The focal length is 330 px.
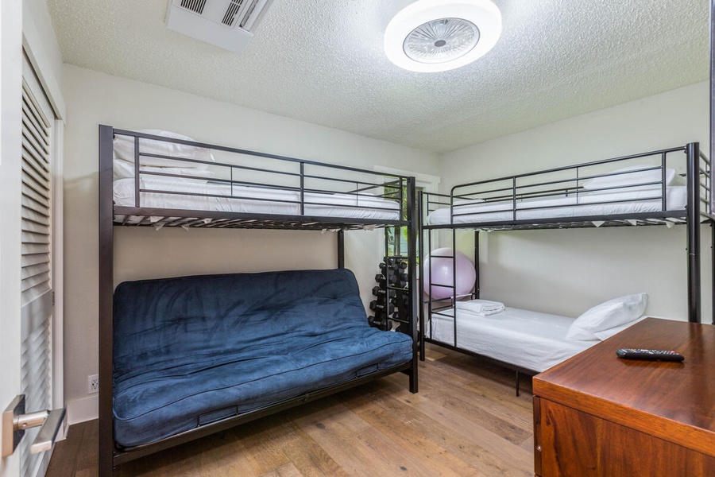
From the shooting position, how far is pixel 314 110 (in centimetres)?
293

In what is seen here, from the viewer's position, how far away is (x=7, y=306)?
498 millimetres

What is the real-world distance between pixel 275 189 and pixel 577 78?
7.53 feet

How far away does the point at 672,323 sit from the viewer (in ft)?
5.32

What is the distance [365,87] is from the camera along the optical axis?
250 cm

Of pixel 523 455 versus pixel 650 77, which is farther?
pixel 650 77

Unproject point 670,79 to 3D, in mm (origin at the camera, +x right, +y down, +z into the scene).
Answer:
(2272, -1158, 2383)

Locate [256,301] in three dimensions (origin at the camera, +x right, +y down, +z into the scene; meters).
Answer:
(-0.79, 0.49, 2.56)

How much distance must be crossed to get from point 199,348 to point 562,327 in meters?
2.80

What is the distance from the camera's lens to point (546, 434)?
2.85 feet

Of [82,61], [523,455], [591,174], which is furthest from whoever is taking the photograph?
[591,174]

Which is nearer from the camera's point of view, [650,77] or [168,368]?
[168,368]

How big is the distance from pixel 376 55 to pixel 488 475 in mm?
2451

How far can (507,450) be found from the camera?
6.05ft

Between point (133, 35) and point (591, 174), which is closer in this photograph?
point (133, 35)

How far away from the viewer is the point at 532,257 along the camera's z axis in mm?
3406

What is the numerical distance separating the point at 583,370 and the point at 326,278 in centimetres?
223

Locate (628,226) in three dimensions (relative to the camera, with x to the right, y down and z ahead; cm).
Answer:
(227, -10, 275)

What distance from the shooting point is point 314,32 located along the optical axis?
6.15 ft

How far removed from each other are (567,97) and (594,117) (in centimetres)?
52

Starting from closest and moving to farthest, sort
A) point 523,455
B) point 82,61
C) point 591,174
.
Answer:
point 523,455 → point 82,61 → point 591,174

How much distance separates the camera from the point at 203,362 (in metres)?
2.06

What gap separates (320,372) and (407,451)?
66 centimetres
